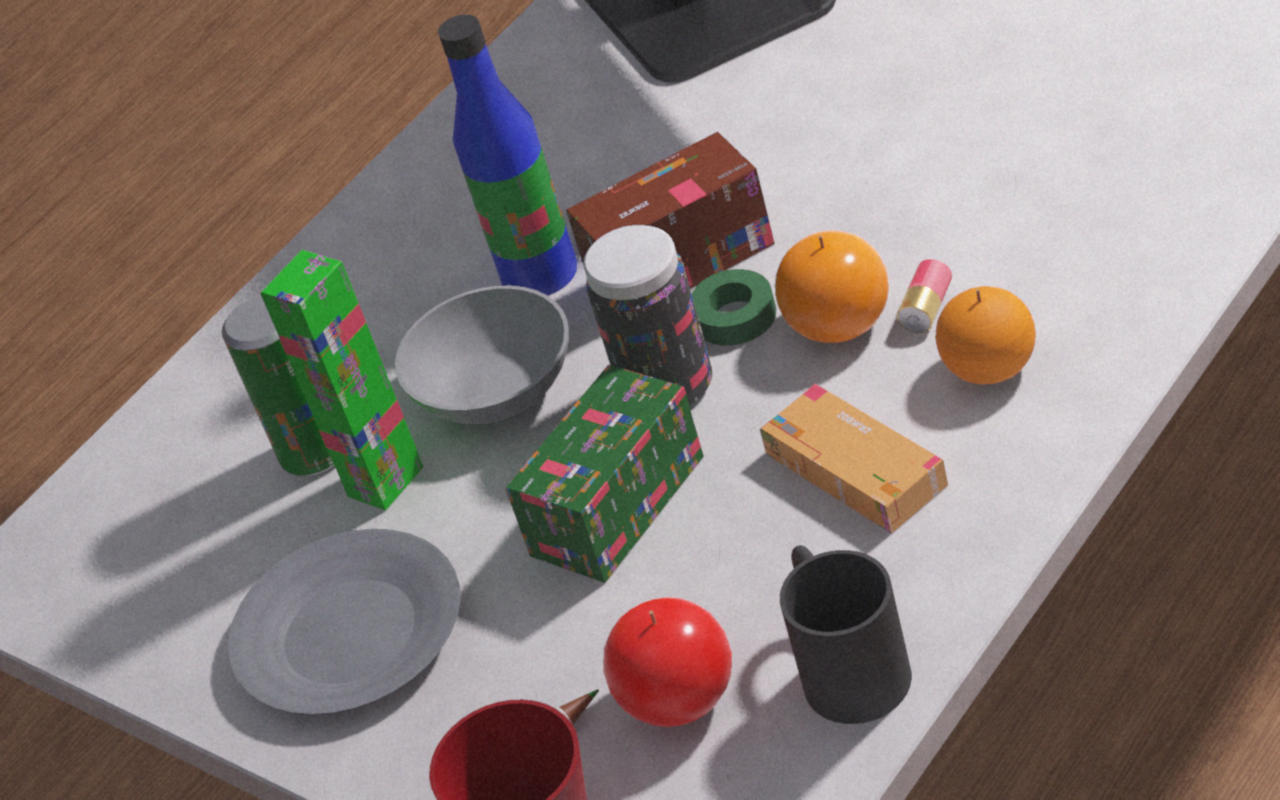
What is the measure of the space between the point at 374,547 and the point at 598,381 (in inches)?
7.52

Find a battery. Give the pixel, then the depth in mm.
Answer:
[924,296], 1798 mm

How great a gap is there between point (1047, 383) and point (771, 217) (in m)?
0.289

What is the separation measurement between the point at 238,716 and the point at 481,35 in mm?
498

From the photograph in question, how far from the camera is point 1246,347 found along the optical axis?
104.62 inches

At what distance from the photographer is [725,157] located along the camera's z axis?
1877 mm

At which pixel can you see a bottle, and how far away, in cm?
(505,168), 184.3 cm

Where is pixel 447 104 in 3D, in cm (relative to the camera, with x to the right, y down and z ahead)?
(-15.9, -24.5, 213.1)

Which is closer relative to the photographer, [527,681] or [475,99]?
[527,681]

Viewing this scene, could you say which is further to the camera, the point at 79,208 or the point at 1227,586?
the point at 79,208

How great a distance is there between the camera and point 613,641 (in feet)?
5.174

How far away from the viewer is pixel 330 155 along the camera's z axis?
325.1cm

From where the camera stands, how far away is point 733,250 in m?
1.895

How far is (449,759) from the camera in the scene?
1.518 metres

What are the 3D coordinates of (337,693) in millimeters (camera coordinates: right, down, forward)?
(-196, 191, 1671)

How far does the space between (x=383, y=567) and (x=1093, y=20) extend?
0.725m

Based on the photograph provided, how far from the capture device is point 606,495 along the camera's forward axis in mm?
1676

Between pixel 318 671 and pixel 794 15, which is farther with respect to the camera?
pixel 794 15

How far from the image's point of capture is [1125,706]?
7.754ft
